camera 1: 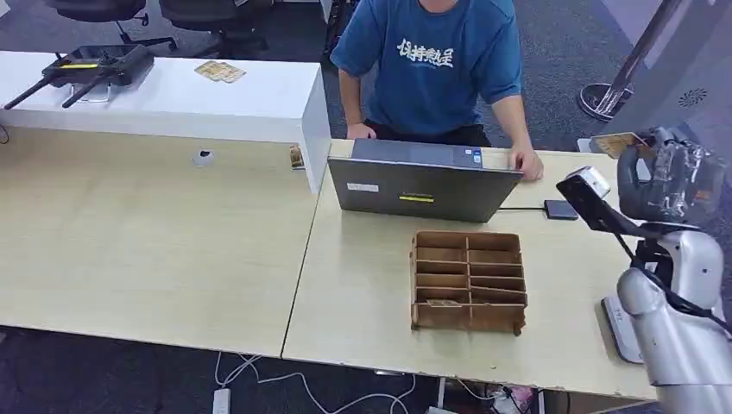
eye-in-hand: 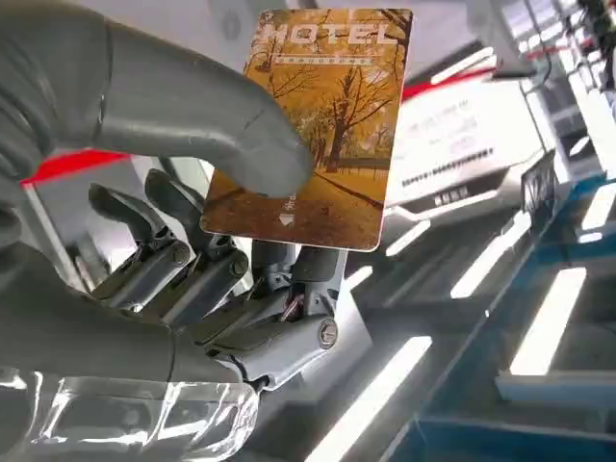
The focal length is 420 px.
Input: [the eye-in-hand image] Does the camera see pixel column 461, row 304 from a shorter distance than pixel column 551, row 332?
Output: No
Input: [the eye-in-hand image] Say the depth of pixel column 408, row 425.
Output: The estimated depth of pixel column 408, row 425 from the camera is 2.28m.
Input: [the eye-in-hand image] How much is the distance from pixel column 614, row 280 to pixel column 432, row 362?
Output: Pixel column 432, row 362 lies at a distance from pixel column 614, row 280 of about 1.69m.
